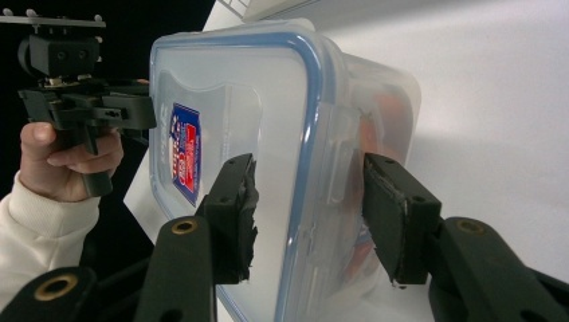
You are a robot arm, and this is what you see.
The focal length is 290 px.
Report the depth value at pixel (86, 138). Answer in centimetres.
About 24.6 cm from the camera.
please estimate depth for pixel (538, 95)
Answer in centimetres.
Roughly 12.9 cm from the viewpoint.
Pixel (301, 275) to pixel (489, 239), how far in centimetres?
It's about 5.0 cm.
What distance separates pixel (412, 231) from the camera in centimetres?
Looks like 7.1 cm.
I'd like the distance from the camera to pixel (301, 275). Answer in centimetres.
Approximately 8.9 cm.
